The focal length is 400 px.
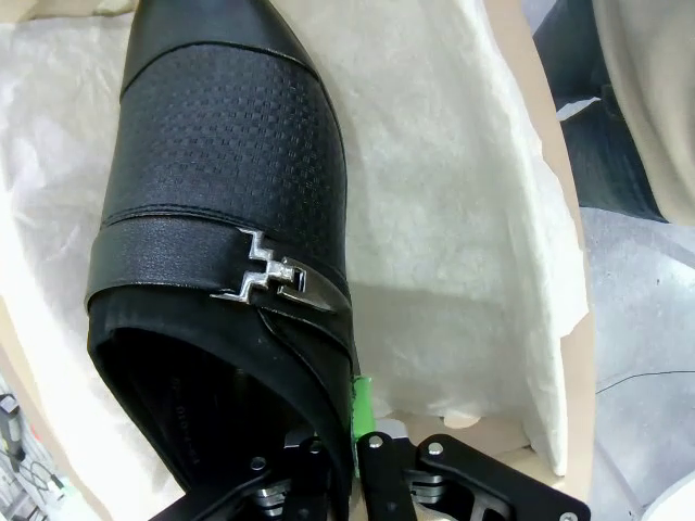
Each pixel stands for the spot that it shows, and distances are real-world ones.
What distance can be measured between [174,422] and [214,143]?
3.17 inches

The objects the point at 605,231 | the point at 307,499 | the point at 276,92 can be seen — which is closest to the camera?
the point at 307,499

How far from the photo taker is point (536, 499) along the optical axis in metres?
0.075

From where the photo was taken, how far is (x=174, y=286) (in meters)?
0.085

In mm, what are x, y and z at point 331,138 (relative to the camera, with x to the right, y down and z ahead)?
(-2, -44, 124)

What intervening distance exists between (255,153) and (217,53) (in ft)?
0.126

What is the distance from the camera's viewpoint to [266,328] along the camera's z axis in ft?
0.298

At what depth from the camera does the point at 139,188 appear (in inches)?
3.71

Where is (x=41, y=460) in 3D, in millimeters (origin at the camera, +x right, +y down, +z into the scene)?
(-555, 350, 529)

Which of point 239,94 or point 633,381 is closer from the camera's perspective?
point 239,94

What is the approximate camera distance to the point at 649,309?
1005mm

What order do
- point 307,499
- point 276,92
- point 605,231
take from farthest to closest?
1. point 605,231
2. point 276,92
3. point 307,499

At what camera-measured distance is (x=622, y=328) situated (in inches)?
41.38

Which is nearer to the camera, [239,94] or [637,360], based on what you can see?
[239,94]

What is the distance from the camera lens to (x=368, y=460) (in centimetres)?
9.4

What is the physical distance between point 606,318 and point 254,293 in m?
1.307

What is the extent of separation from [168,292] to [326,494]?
61mm

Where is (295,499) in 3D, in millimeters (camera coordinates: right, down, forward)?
(-10, 54, 84)

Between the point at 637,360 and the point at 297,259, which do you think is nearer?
the point at 297,259

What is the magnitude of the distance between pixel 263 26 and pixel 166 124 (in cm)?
4.8

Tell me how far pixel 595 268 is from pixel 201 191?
4.063 ft

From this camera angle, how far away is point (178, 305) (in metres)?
0.084

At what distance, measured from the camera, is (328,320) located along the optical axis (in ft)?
0.343
